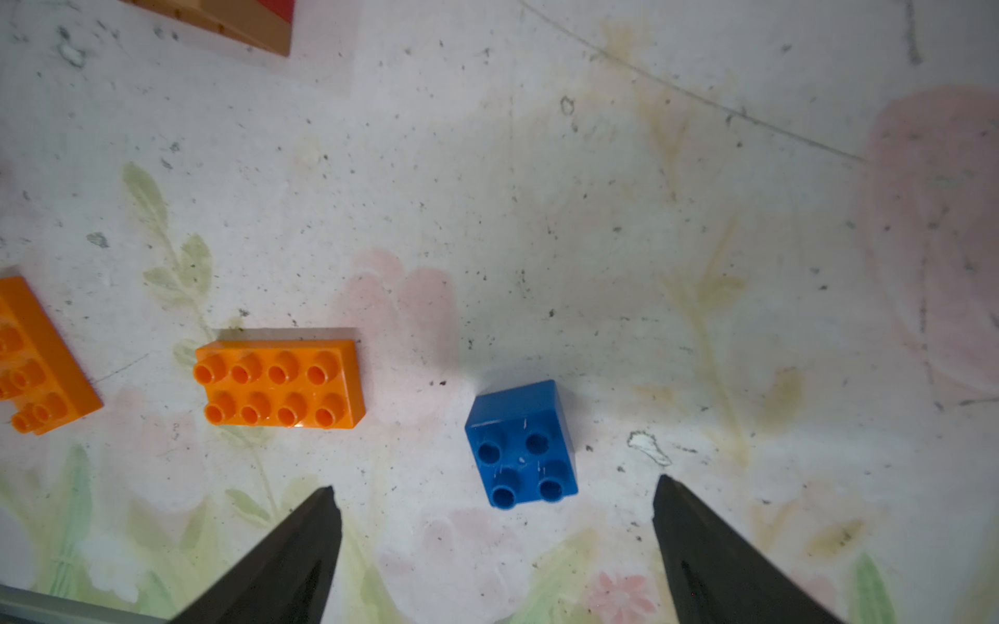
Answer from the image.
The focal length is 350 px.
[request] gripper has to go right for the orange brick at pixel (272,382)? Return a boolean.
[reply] false
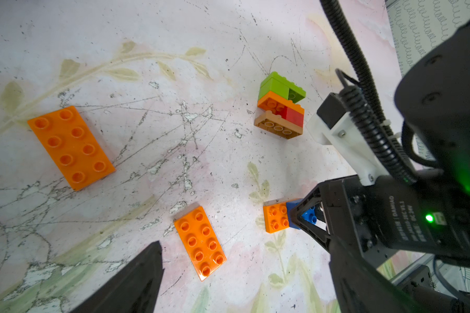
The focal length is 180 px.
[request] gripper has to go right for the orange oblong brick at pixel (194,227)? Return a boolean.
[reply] false
